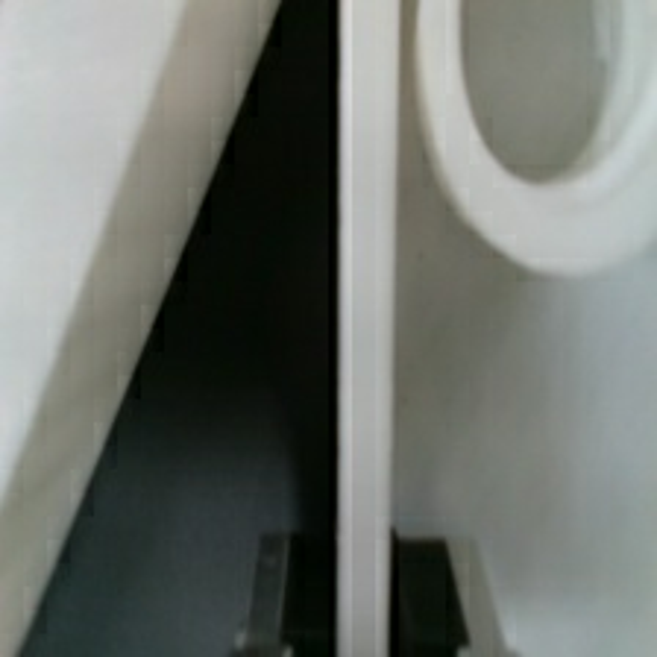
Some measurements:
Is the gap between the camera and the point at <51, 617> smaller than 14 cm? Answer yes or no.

yes

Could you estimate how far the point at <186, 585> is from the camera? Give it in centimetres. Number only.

9.9

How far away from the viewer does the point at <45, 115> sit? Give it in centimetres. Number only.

6.1

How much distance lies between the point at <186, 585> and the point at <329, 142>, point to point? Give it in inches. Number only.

2.4

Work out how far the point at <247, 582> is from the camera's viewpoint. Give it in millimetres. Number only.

97

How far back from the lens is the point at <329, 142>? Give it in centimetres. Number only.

8.7

